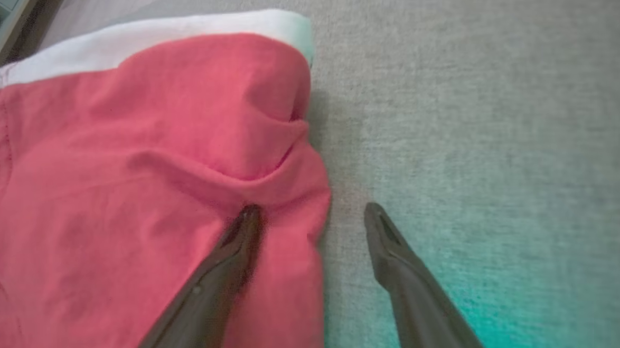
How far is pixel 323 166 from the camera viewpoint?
10.7 cm

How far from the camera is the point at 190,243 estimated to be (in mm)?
92

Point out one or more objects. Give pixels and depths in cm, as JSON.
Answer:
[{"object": "red cloth", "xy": [127, 164], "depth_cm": 9.6}]

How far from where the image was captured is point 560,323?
71mm

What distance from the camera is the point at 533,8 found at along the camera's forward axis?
10.7cm

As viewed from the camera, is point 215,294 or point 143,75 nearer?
point 215,294

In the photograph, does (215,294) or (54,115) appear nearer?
(215,294)

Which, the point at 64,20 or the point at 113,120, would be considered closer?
the point at 113,120

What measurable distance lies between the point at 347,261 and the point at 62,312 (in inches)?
4.28

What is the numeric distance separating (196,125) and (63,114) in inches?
2.73

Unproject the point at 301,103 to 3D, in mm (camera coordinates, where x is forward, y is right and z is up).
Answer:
(106, -3, 28)

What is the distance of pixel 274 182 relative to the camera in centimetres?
9.2

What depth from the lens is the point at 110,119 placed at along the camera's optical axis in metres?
0.105

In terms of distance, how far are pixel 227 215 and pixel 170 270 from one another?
0.027m

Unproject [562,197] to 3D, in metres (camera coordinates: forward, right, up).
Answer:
(0.081, 0.081, -0.007)

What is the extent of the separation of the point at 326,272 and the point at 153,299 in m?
0.063

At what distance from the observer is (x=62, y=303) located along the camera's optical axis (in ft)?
0.292

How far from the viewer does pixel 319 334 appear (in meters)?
0.087
